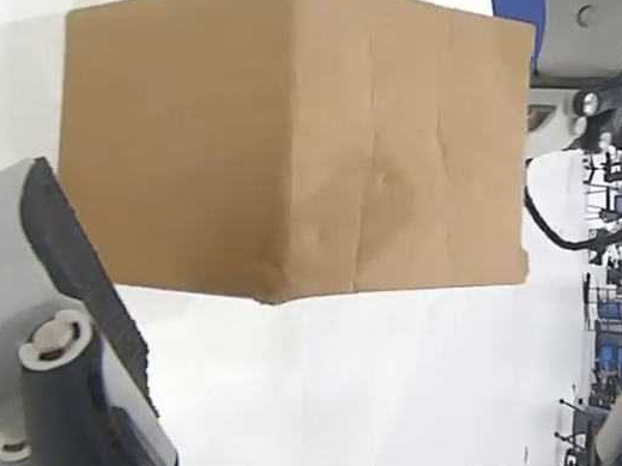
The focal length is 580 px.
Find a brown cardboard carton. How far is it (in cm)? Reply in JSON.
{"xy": [287, 133], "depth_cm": 13.7}
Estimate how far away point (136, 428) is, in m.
0.072
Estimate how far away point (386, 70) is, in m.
0.153
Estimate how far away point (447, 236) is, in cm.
16.7
